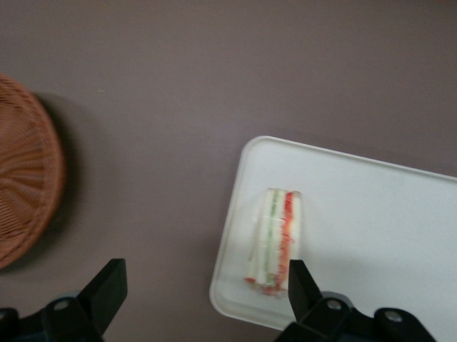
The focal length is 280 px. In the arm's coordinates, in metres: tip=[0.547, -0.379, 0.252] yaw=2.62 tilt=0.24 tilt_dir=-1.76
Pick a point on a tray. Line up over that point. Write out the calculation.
Tray: pixel (378, 245)
Going straight down, the gripper lands at: (234, 220)
Gap right in the picture ≈ 0.203 m
Gap up in the picture ≈ -0.038 m
Picture right, in the arm's axes = (cos(yaw), sin(yaw)) = (cos(2.62), sin(2.62)) = (-0.867, 0.498)
Picture up, in the arm's axes = (-sin(yaw), cos(yaw)) = (-0.498, -0.867)
Move = gap right × picture right + gap up × picture up = 0.203 × (-0.867, 0.498) + (-0.038) × (-0.498, -0.867) = (-0.157, 0.134) m
Goal = tip + move = (0.547, -0.379) + (-0.157, 0.134) = (0.390, -0.245) m
Length of the move = √((-0.157)² + 0.134²) = 0.206 m
Lined up before the move (within 0.02 m)? 0.206 ≥ 0.02, so no
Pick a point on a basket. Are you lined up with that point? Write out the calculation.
Basket: pixel (31, 151)
Going straight down, the gripper lands at: (234, 220)
Gap right in the picture ≈ -0.306 m
Gap up in the picture ≈ 0.108 m
Picture right, in the arm's axes = (cos(yaw), sin(yaw)) = (cos(2.62), sin(2.62)) = (-0.867, 0.498)
Picture up, in the arm's axes = (-sin(yaw), cos(yaw)) = (-0.498, -0.867)
Move = gap right × picture right + gap up × picture up = -0.306 × (-0.867, 0.498) + 0.108 × (-0.498, -0.867) = (0.212, -0.246) m
Goal = tip + move = (0.547, -0.379) + (0.212, -0.246) = (0.759, -0.625) m
Length of the move = √(0.212² + (-0.246)²) = 0.325 m
Lined up (within 0.02 m)? 0.325 ≥ 0.02, so no
